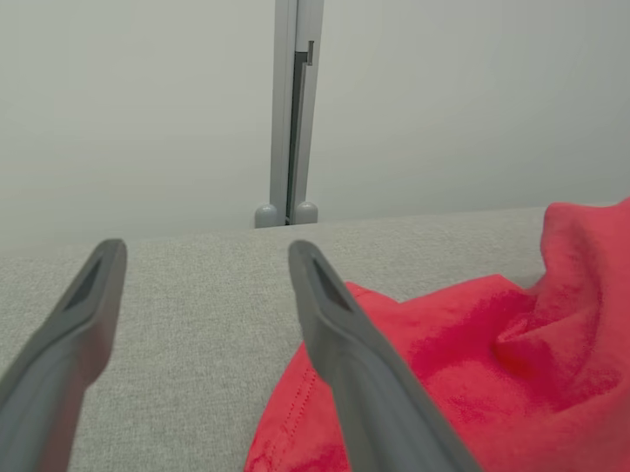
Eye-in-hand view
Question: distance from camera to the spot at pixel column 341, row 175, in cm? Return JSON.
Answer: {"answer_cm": 75.5}

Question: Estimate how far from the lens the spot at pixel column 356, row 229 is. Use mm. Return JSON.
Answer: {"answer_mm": 435}

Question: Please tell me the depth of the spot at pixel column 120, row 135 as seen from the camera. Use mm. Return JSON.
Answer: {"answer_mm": 615}

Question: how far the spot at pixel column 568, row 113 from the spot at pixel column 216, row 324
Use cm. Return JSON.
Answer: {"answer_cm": 75.2}

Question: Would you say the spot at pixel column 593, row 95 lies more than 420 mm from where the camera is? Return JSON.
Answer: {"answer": true}

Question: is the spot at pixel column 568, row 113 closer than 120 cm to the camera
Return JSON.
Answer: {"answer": true}

